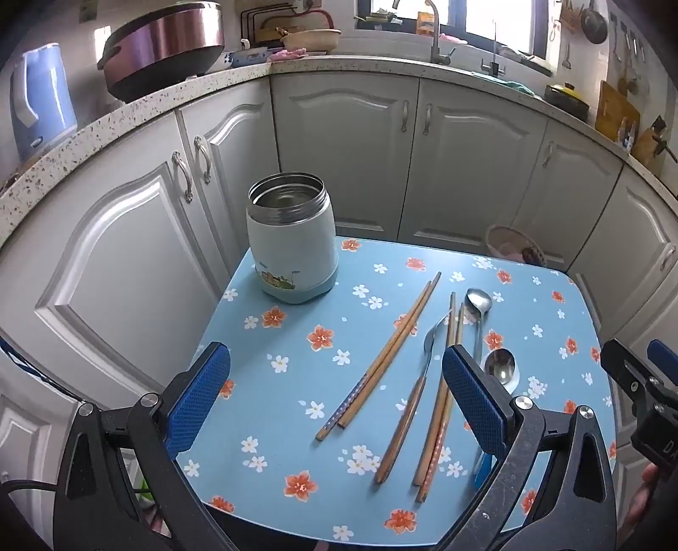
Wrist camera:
Distance (the open pale-green steel jar near (293, 237), the steel spoon near (479, 305)) (centimeters): 25
range to the wood-handled fork near (418, 390) (centimeters): 23
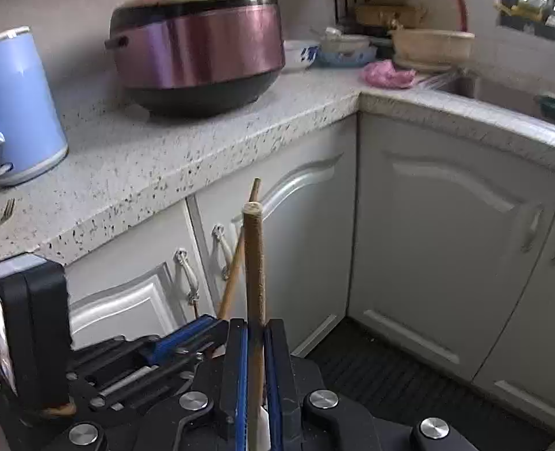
Distance (the speckled counter near (141, 172), the blue kettle near (15, 103)) (centimeters): 24
range to the blue kettle near (15, 103) (centimeters): 40
